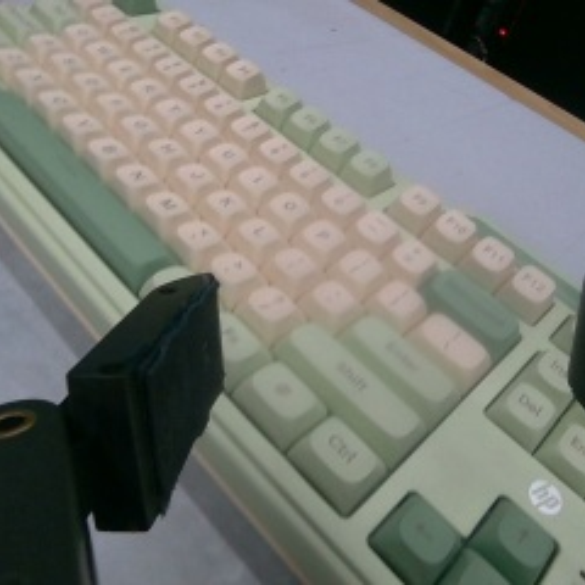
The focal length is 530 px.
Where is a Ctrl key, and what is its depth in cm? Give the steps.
Pixel: (332, 457)
Edges: (309, 434), (368, 493)
Size in the image = sqrt((368 - 309)**2 + (493 - 434)**2) = 83 px
Real size ~ 2.2 cm
Distance = focal length * real size / size in the image = 530 * 2.2 / 83 = 14.0 cm
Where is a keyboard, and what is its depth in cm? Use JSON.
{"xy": [415, 461], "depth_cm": 15.1}
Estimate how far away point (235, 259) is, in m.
0.178
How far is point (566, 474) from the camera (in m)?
0.157
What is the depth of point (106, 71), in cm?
24.1
